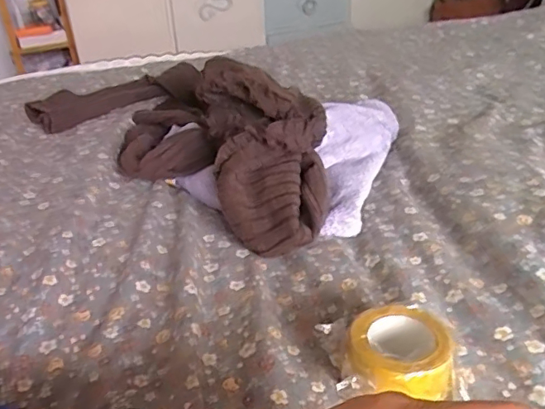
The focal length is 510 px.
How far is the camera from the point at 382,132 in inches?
25.39

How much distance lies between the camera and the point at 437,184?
1.804 ft

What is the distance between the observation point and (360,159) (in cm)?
61.4

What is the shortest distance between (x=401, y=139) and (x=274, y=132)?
0.23 metres

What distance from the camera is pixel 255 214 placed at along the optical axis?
46.2 centimetres

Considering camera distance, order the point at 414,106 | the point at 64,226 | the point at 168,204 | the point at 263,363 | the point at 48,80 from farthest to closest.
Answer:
the point at 48,80
the point at 414,106
the point at 168,204
the point at 64,226
the point at 263,363

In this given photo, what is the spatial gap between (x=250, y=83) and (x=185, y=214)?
165 mm

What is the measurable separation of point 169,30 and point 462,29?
1.78 m

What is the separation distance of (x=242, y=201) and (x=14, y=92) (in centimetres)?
58.8

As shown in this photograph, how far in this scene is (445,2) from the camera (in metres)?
2.62

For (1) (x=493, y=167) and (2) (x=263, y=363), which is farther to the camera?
(1) (x=493, y=167)

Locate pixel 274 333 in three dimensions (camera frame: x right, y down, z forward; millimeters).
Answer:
(0, 94, 380)

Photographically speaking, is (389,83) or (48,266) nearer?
(48,266)

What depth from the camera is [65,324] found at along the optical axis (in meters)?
0.38

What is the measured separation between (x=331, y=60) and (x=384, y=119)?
0.33 m

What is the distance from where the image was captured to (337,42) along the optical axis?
100.3cm

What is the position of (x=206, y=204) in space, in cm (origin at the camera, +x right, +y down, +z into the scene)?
(-7.4, 0.0, 55.5)

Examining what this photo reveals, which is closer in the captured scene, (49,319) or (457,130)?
(49,319)

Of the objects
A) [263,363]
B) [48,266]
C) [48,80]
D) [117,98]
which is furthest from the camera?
[48,80]

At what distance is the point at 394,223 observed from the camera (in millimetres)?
508

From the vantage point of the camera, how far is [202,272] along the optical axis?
441 mm

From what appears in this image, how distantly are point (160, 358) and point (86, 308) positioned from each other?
0.279 feet

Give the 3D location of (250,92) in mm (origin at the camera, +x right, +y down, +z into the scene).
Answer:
(-25, -121, 544)
